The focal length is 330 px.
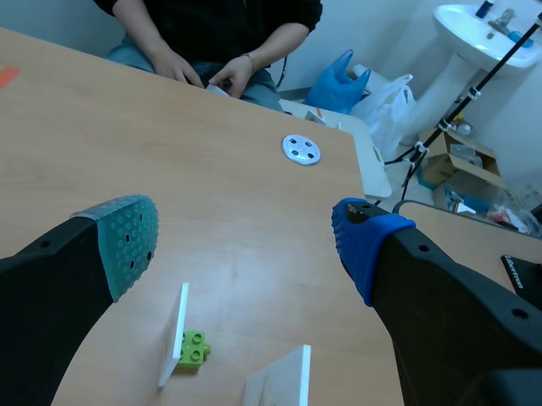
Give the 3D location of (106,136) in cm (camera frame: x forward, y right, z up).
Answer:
(48.4, -25.0, 9.5)

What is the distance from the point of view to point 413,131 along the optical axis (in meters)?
2.126

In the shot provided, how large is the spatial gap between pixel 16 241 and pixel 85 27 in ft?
2.938

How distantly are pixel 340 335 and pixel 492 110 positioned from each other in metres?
2.165

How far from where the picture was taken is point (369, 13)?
59.35 inches

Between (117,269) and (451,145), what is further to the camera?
(451,145)

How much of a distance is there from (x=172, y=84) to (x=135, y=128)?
155 mm

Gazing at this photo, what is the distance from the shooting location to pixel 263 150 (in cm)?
58.7

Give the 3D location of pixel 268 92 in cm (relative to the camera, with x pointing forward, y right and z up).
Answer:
(90.2, -2.1, 29.6)

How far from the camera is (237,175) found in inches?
20.66

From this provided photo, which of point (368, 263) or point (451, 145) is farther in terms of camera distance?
point (451, 145)

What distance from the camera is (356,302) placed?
44.0cm

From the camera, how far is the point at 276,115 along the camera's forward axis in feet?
2.211

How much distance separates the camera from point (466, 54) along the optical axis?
151.7cm

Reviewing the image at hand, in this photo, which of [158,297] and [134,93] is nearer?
[158,297]

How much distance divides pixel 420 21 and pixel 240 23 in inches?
48.57

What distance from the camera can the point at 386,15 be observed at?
5.060 feet

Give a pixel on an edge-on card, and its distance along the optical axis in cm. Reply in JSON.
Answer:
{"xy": [173, 337], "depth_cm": 26.0}
